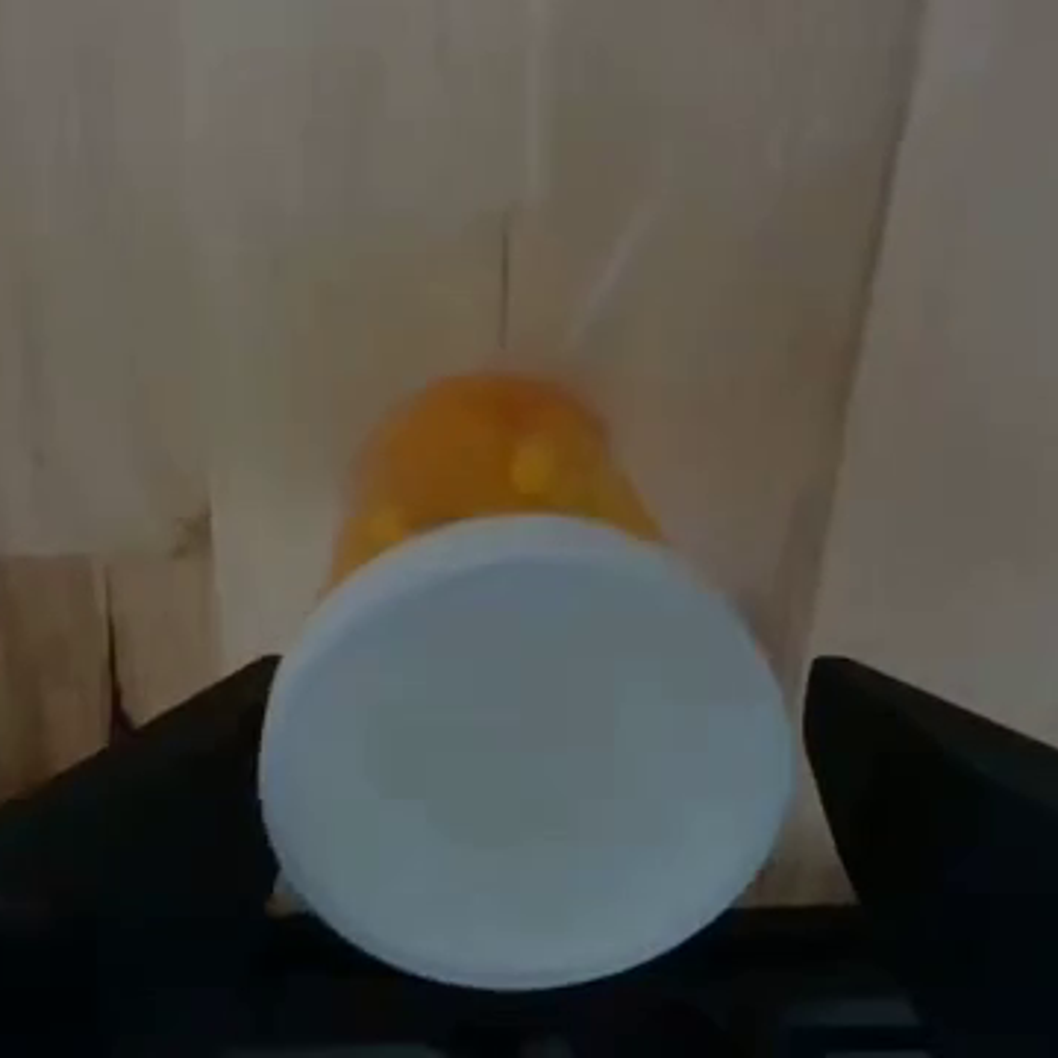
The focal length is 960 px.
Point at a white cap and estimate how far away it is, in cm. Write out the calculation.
Pixel: (527, 762)
Opposite edges: (263, 753), (792, 753)
Size in pixels = 792 - 263 = 529 px
True size ~ 4.8 cm
Depth = focal length * true size / size in pixels = 960 * 4.8 / 529 = 8.7 cm
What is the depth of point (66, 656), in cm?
15.4
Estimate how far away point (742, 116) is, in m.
0.128
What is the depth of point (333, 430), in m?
0.142
